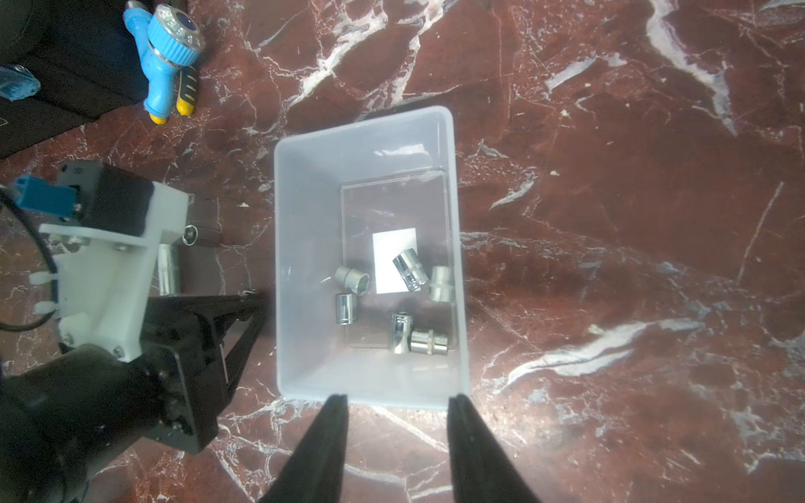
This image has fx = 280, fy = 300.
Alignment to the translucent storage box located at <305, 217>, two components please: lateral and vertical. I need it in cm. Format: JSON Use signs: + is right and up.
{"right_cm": -6.3, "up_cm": 1.8}
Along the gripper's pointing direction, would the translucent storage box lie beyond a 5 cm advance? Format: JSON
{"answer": true}
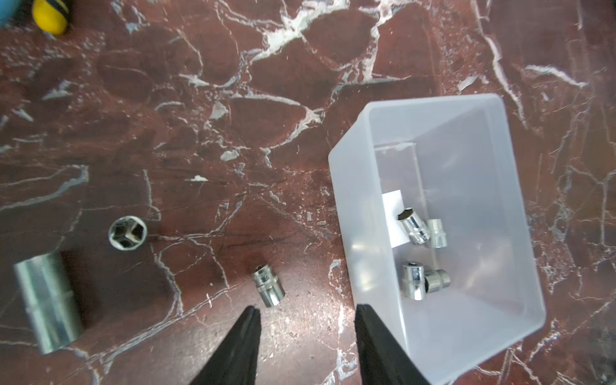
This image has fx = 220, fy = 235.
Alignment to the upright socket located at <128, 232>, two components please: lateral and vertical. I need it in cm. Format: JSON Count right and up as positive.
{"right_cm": -10.0, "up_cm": 1.4}
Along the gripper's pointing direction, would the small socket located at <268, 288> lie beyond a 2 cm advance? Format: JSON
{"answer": true}
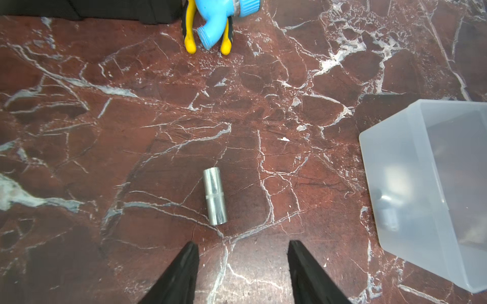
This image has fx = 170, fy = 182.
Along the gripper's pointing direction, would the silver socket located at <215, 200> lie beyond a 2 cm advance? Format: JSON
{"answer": true}
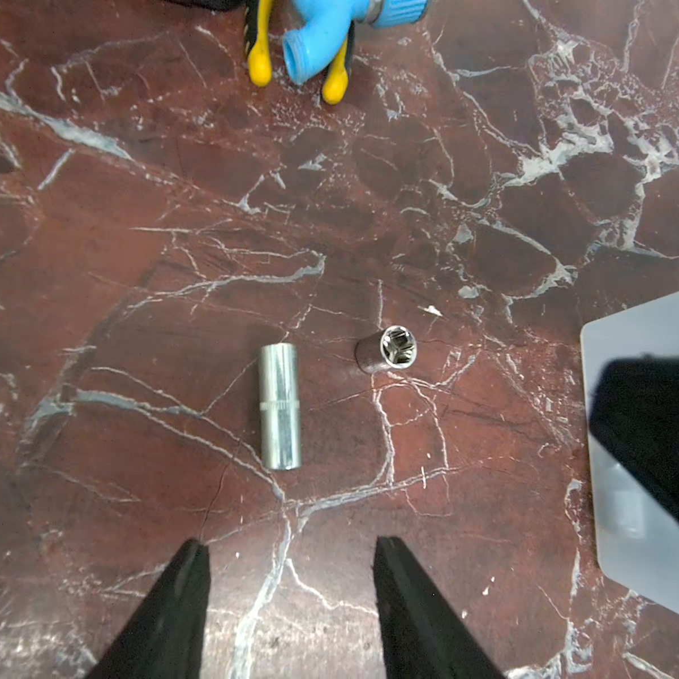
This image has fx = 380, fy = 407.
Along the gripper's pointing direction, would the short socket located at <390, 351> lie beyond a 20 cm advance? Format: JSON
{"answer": false}
